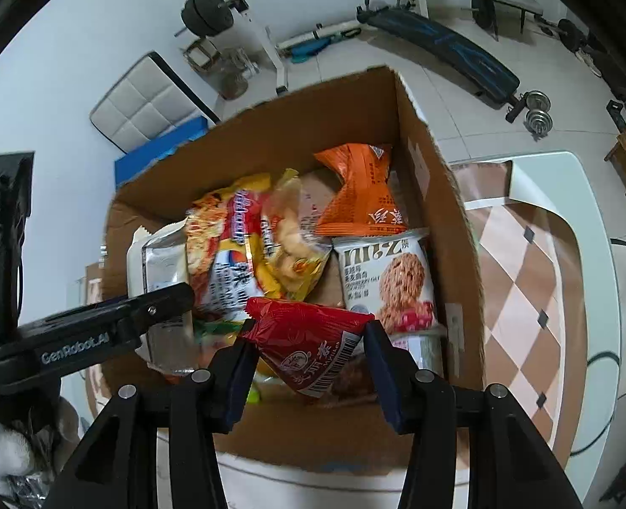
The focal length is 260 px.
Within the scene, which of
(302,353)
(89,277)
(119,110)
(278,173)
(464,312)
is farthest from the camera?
(119,110)

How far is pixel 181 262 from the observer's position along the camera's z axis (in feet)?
0.510

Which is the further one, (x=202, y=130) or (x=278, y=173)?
(x=202, y=130)

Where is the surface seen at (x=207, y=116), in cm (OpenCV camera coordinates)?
(-35.9, -47.3, 75.3)

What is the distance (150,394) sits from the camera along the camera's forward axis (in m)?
0.065

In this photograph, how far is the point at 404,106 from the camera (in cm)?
16.0

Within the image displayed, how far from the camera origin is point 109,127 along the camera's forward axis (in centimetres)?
66.4

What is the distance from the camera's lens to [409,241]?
190mm

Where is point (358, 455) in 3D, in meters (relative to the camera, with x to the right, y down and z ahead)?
(0.026, 0.116, 0.118)

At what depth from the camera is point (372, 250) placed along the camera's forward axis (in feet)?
0.664

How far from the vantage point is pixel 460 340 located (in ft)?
0.454

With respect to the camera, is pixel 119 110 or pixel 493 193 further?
pixel 119 110

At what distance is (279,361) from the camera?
10.8 centimetres

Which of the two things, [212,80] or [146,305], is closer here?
[146,305]

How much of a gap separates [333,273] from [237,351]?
153 mm

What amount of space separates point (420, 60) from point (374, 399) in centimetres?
157.3

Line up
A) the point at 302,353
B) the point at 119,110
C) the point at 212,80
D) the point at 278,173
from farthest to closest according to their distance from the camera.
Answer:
1. the point at 212,80
2. the point at 119,110
3. the point at 278,173
4. the point at 302,353

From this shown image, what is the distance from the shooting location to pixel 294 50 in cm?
131.3

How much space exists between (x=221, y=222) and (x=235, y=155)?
2.73 inches

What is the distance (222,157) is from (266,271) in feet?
0.383

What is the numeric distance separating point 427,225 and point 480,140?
103.4 cm

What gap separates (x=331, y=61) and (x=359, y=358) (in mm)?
1661

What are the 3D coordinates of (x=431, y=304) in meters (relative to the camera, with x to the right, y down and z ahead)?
(0.086, 0.036, 0.173)
